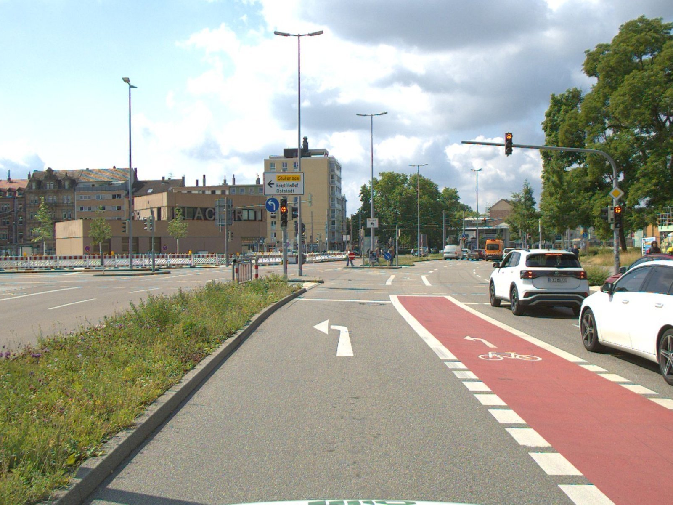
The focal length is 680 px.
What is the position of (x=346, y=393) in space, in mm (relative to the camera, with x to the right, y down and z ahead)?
(108, 1430, 7251)

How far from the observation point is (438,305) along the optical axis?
1906 cm

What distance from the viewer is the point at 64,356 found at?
743cm

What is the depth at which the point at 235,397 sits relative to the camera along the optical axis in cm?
706

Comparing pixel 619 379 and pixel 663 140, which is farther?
pixel 663 140

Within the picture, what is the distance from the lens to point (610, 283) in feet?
32.6

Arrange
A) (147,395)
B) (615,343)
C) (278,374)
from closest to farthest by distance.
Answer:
(147,395)
(278,374)
(615,343)

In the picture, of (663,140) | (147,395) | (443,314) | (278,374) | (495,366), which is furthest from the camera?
(663,140)

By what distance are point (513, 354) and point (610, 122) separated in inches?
2582

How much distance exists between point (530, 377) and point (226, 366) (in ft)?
12.5

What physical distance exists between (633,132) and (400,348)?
5327 cm

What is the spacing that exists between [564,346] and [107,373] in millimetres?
7519

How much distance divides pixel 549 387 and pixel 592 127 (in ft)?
186

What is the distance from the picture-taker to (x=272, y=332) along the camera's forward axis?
12.4 metres

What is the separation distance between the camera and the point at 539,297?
16.0 meters

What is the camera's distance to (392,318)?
15.4 meters

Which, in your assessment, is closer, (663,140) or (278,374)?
(278,374)

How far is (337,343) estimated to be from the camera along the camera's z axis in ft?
36.2

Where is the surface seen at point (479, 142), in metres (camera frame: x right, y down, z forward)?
(5.71, -4.21, 27.28)

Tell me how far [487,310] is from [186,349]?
1037 centimetres

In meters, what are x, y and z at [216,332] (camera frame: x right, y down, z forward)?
(-1.93, 1.21, 10.85)

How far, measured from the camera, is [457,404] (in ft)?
22.3
